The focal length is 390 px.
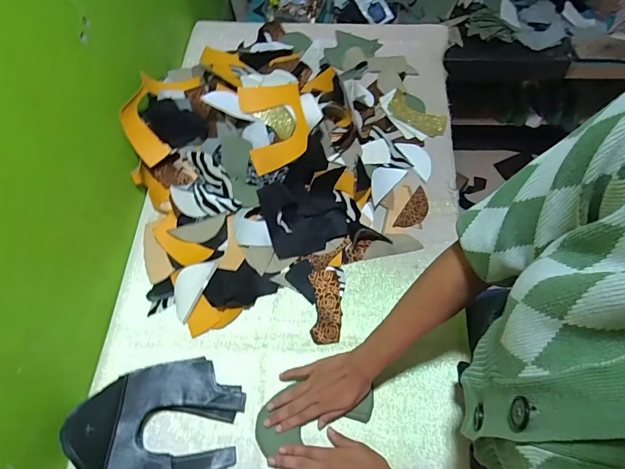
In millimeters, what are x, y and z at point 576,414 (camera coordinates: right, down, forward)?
(159, 108, 230)

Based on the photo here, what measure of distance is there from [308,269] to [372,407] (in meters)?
0.24

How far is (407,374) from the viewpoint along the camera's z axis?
0.61 metres

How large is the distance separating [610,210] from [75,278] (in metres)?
0.68

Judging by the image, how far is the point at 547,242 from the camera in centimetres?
30.6

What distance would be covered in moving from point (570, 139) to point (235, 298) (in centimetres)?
52.2

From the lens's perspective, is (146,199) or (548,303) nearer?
(548,303)

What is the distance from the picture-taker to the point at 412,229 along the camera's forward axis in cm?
71.7

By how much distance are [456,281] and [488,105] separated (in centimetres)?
114.6

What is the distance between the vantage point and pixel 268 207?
2.292 feet

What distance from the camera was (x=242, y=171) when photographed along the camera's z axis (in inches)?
29.45

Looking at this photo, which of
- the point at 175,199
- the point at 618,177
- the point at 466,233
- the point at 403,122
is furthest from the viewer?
the point at 403,122

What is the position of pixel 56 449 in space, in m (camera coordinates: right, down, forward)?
(-0.358, 0.301, 0.570)

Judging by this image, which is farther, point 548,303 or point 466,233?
point 466,233

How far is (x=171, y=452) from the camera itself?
580 millimetres

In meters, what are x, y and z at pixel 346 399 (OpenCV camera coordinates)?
(0.049, 0.235, 0.559)

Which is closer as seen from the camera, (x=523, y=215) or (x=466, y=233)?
(x=523, y=215)

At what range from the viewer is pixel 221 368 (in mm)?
626

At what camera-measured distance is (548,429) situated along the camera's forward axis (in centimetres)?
24.6

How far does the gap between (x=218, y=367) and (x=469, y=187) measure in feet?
4.19

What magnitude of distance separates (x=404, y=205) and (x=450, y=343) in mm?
262

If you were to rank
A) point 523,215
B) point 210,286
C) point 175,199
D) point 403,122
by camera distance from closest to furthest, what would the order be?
point 523,215
point 210,286
point 175,199
point 403,122

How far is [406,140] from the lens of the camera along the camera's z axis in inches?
31.59
